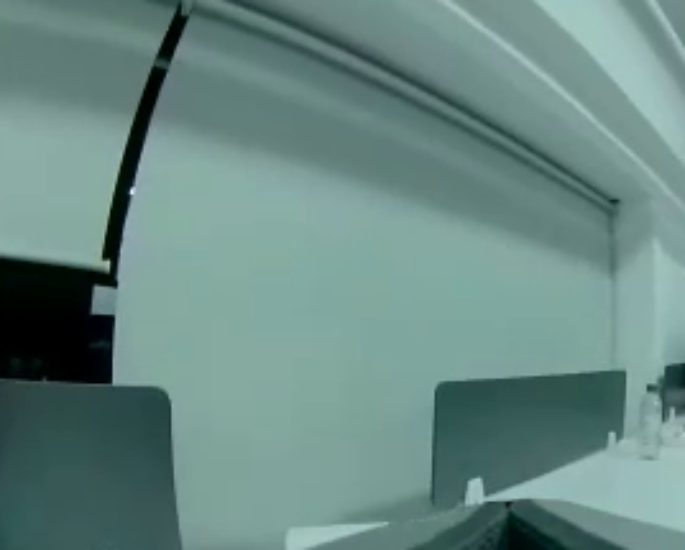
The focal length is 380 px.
**Hey, which is nearer the camera, point column 630, row 318 or point column 341, row 134?
(a) point column 341, row 134 (b) point column 630, row 318**
(a) point column 341, row 134

**Hey, which is nearer the camera, point column 443, row 75 or point column 200, row 175?
(a) point column 443, row 75 (b) point column 200, row 175**
(b) point column 200, row 175

**Hey, which is nearer the camera, point column 525, row 31 or point column 642, row 459?
(a) point column 525, row 31 (b) point column 642, row 459**
(b) point column 642, row 459

**What's the distance from my viewpoint to point column 310, row 37?
(a) 43.6 centimetres (b) 89.5 centimetres (c) 21.3 centimetres (d) 183.5 centimetres**
(b) 89.5 centimetres

